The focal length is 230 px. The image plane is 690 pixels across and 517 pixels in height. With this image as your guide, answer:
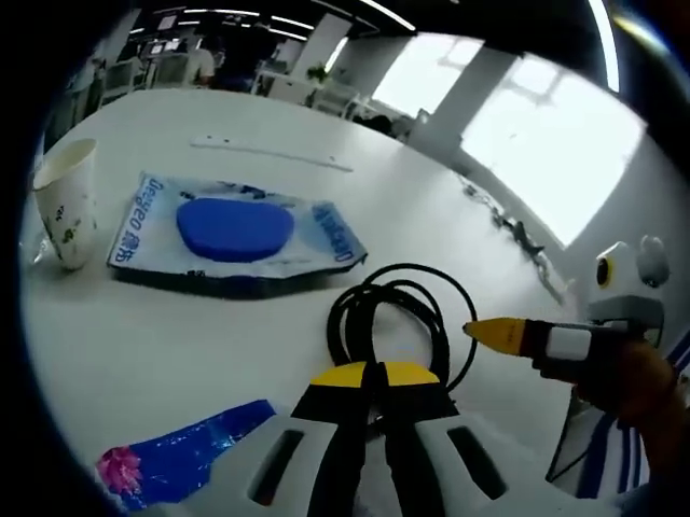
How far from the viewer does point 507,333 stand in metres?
0.134

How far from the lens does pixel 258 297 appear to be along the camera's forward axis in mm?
147

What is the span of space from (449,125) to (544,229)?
172.2 centimetres

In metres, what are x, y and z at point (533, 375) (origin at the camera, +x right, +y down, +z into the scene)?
(0.240, 0.159, 0.240)

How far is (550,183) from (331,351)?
7.924ft

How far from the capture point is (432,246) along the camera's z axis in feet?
1.116

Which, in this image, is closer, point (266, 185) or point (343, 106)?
point (266, 185)

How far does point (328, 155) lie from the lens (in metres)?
0.404

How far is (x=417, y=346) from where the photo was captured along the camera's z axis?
187 millimetres

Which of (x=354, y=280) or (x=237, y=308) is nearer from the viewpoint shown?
(x=237, y=308)

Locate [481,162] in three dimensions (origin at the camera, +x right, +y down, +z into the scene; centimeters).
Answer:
(125.6, -114.4, 213.1)

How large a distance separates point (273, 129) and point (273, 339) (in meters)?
0.440

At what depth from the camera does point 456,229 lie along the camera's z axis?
18.02 inches

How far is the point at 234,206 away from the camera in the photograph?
178mm

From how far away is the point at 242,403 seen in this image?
0.095 meters

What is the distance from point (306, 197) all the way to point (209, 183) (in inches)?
4.73

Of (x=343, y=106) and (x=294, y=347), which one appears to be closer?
(x=294, y=347)
